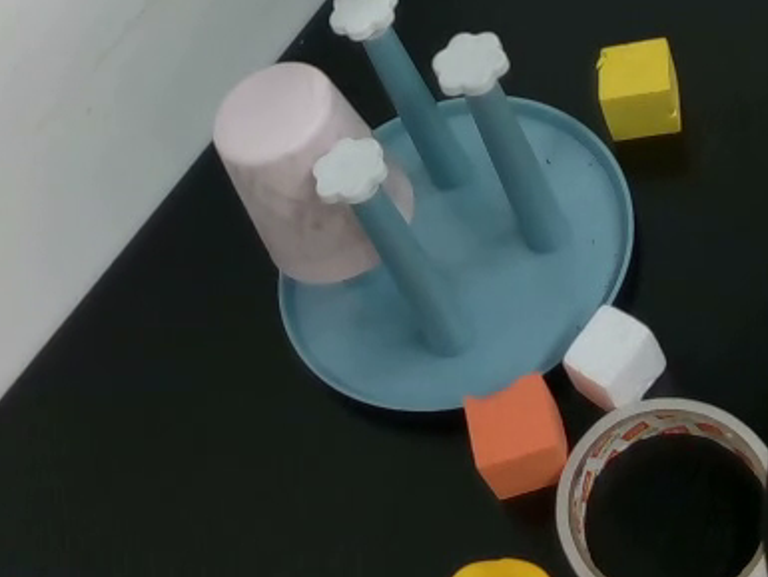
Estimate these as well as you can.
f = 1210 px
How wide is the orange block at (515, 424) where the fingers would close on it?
3.9 cm
